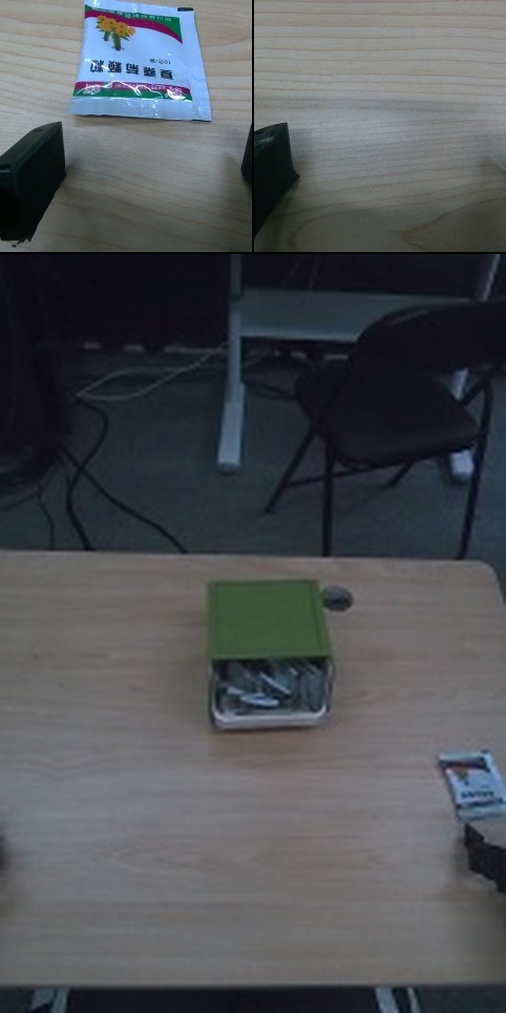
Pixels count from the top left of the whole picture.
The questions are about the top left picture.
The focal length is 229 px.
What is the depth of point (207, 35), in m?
0.143
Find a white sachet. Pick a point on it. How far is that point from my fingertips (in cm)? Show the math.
Where the fingertips would meet: pixel (148, 139), depth: about 11.2 cm
White sachet: pixel (140, 60), depth: about 12.4 cm
Forward = object depth - fingertip depth = 12.4 - 11.2 = 1.2 cm
Right of the fingertips: about -0.4 cm
Down from the fingertips: about -4.2 cm
Total distance = sqrt(forward^2 + right^2 + down^2) = sqrt(1.2^2 + (-0.4)^2 + (-4.2)^2) = 4.4 cm
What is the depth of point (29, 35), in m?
0.144
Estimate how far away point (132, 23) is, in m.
0.138
